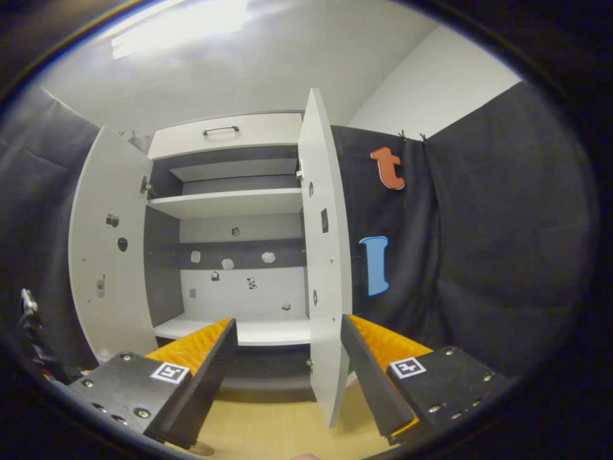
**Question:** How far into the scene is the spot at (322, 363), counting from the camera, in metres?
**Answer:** The range from the camera to the spot at (322, 363) is 0.330 metres.

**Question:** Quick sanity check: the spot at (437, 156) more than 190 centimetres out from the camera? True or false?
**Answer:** false

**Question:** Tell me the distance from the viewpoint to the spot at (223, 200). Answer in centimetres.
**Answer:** In this image, the depth of the spot at (223, 200) is roughly 53.2 centimetres.

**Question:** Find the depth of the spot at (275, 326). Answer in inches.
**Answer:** Relative to the camera, the spot at (275, 326) sits at a depth of 23.7 inches.

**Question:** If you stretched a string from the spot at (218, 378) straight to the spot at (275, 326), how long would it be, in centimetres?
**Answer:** The estimated distance from the spot at (275, 326) to the spot at (218, 378) is 59.1 centimetres.

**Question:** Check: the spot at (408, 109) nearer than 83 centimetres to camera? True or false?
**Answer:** false

